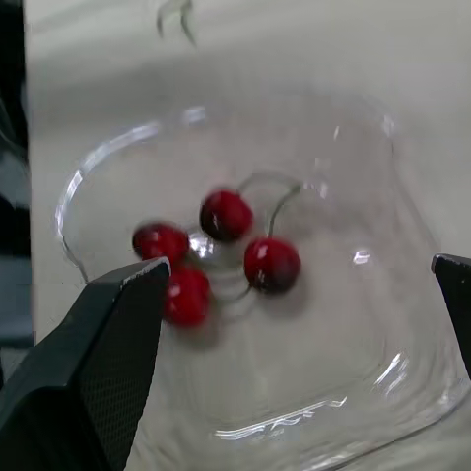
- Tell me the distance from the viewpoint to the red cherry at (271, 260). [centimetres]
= 19.8
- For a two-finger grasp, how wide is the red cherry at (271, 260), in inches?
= 1.1
